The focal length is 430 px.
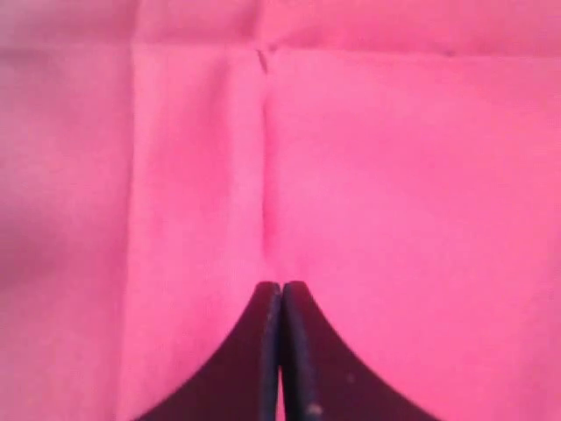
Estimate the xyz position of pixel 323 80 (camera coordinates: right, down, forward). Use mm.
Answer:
(20, -51, 196)

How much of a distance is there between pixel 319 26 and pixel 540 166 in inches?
4.64

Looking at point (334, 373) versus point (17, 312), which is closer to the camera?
point (334, 373)

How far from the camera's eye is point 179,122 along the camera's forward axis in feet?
0.633

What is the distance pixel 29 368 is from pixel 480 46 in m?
0.244

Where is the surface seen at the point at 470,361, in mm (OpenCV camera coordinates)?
(84, 74, 192)

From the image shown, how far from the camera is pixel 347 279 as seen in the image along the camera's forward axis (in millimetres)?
192

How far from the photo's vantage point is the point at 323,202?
19.3cm

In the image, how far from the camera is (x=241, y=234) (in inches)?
7.53

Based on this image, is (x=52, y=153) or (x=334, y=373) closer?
(x=334, y=373)

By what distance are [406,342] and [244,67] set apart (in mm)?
142

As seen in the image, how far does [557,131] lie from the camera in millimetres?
198

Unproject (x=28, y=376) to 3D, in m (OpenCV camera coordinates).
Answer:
(-0.106, 0.078, 0.185)

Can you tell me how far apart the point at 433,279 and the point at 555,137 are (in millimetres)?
85

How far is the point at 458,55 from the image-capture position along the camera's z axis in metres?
0.198

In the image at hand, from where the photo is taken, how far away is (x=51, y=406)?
0.184m

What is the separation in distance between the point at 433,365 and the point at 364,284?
0.046 metres

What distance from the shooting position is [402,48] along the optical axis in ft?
0.648

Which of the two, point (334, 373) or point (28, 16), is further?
point (28, 16)

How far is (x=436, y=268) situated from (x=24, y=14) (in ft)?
0.706

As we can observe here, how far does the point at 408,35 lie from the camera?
0.198 meters
